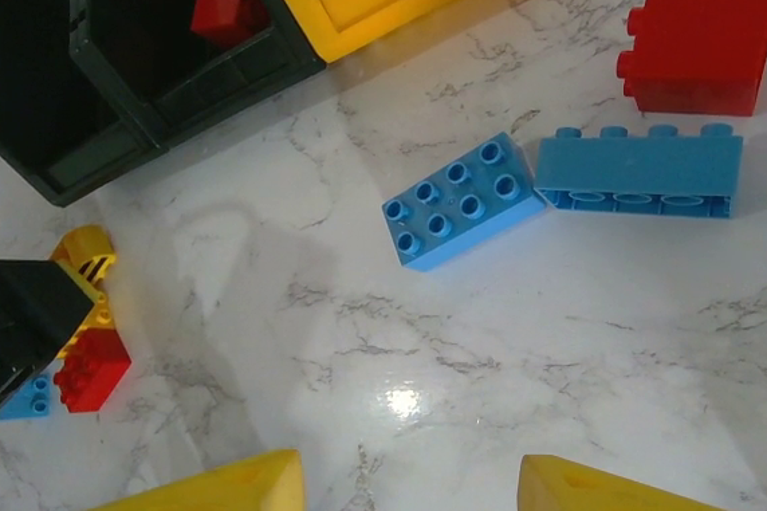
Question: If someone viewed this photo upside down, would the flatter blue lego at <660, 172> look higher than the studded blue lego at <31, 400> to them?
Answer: No

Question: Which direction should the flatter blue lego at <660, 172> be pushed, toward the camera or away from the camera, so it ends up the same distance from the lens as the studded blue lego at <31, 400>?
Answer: Away from the camera

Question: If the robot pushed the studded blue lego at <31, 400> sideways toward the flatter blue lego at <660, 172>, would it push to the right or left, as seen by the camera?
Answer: Right

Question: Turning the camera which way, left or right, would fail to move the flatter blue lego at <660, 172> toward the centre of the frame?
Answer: Left

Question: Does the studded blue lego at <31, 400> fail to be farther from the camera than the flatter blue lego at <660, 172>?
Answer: No

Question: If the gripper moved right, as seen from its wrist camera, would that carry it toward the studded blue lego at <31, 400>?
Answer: No

